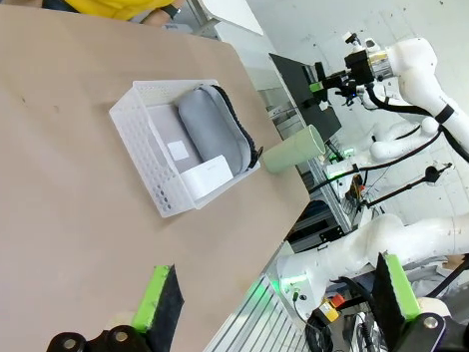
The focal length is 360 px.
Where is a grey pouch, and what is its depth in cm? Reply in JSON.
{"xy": [206, 113], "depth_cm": 70.0}
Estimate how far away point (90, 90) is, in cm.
53.1
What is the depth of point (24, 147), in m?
0.39
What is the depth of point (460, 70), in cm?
247.6
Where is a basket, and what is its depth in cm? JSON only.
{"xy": [144, 116], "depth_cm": 51.4}
